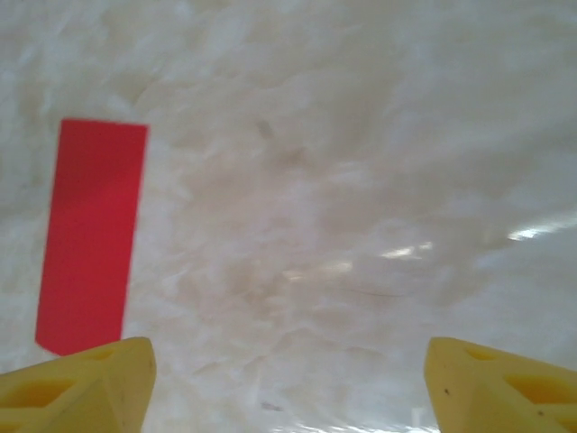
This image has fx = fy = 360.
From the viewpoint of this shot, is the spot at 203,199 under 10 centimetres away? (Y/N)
N.

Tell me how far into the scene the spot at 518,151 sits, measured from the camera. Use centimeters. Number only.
16.4

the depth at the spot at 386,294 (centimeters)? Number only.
18.7

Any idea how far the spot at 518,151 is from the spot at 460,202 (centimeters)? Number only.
3.4

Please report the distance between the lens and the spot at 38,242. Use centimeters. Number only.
29.6

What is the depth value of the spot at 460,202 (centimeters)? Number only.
17.4

